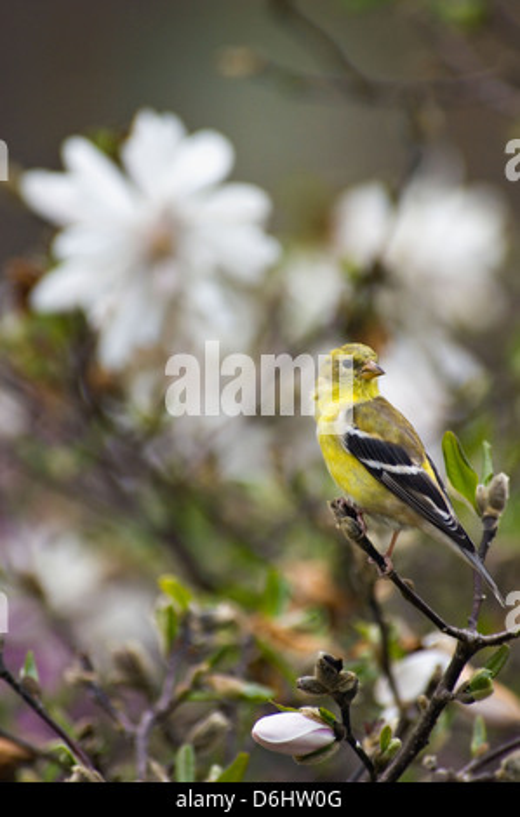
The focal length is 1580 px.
Q1. Width of the white magnolia flower at (x=150, y=235) greater than 20 centimeters?
A1. no

Q2. Can you tell how far the white magnolia flower at (x=150, y=235) is from the camera?
A2. 75.6 centimeters

Q3. Which is at less depth: the white petal at (x=131, y=324) or the yellow bird?
A3. the yellow bird

Q4. What is the length of the yellow bird at its widest or tallest, whichever is longer?
A4. 9.8 centimeters

Q5. How long would a straight line from the white magnolia flower at (x=150, y=235) to the white petal at (x=131, y=324) be?
A5. 4.4 centimeters

